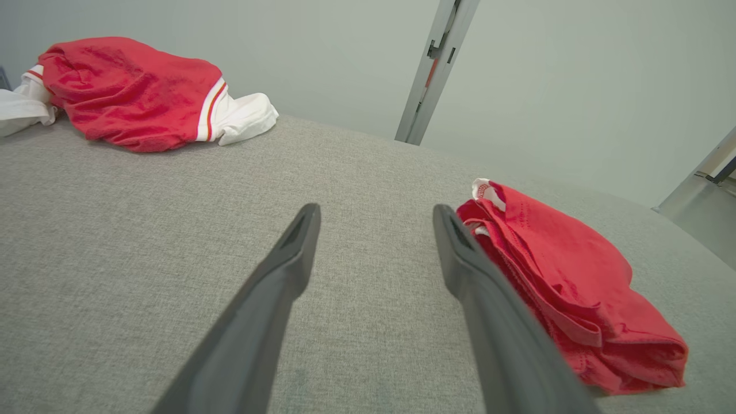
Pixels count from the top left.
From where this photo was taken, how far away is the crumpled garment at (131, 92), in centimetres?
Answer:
27.4
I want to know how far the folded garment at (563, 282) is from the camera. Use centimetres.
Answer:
18.6
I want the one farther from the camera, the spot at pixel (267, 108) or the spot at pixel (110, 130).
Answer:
spot at pixel (267, 108)
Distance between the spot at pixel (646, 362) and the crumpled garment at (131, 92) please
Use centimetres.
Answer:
48.1
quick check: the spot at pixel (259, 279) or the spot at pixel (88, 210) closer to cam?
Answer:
spot at pixel (259, 279)
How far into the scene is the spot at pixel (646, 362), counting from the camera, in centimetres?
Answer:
17.1
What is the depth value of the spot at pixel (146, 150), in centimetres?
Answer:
26.0
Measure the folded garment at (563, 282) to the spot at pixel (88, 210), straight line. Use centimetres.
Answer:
34.3
